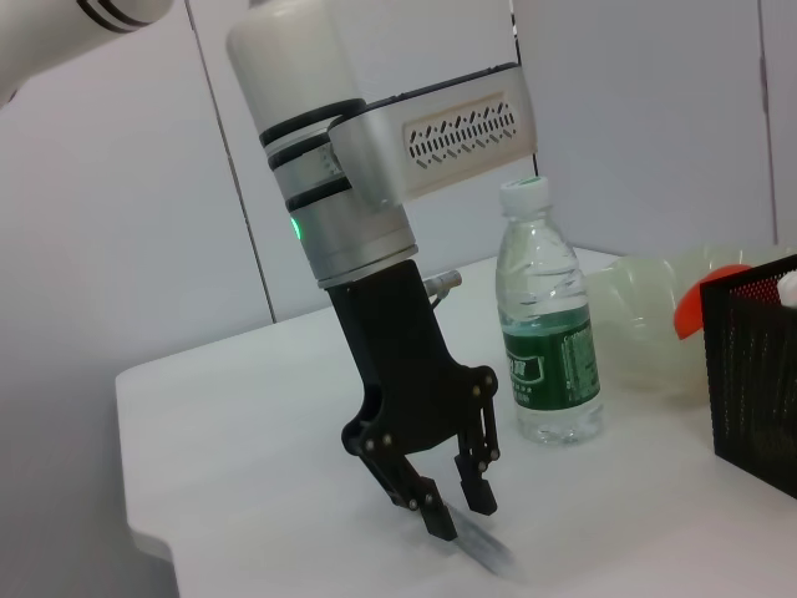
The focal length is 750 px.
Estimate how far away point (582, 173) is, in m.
0.953
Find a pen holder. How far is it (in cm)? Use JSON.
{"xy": [751, 330], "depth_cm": 41.0}
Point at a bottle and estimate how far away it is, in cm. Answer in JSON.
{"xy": [543, 310], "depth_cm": 49.3}
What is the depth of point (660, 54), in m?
0.766
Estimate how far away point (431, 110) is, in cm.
33.7
